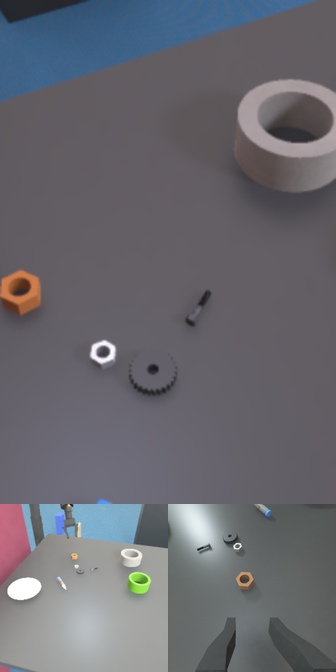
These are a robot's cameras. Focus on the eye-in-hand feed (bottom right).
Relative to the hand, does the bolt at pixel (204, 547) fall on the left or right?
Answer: Left
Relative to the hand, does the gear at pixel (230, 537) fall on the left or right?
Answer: Left
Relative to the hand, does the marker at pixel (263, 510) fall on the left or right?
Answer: Right
